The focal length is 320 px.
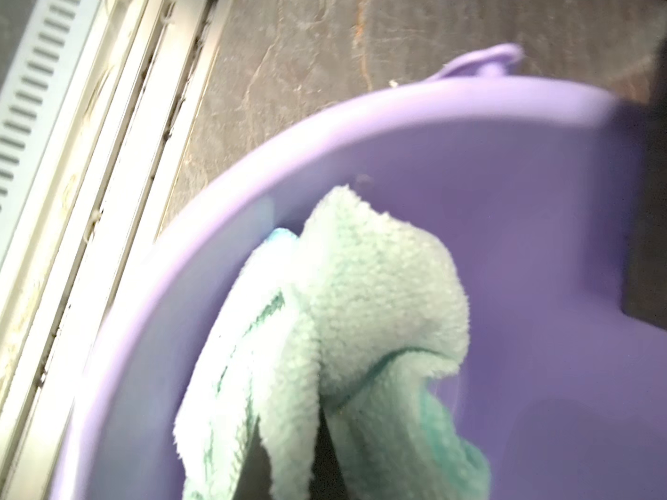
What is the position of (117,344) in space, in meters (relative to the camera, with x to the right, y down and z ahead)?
(-0.051, 0.021, 0.067)

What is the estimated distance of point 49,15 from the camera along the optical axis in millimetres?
216

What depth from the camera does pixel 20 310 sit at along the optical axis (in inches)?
7.63

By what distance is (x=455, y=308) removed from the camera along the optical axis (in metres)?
0.08

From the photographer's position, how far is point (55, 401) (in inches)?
7.78

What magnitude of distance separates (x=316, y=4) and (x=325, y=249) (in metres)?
0.29

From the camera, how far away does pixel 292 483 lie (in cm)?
6.1

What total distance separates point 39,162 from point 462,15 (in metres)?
0.40

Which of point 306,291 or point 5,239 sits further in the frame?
point 5,239

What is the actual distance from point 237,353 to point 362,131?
0.06m

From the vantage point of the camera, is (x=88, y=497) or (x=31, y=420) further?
(x=31, y=420)

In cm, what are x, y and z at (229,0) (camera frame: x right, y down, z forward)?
(-9.3, -20.3, 26.7)

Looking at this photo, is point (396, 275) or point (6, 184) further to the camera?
point (6, 184)

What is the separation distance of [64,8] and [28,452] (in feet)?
1.03

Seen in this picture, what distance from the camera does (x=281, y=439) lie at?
0.208 ft

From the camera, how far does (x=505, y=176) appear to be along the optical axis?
94mm

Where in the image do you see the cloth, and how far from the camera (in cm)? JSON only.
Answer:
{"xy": [367, 296], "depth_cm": 7.8}

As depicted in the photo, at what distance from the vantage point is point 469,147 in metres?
0.09
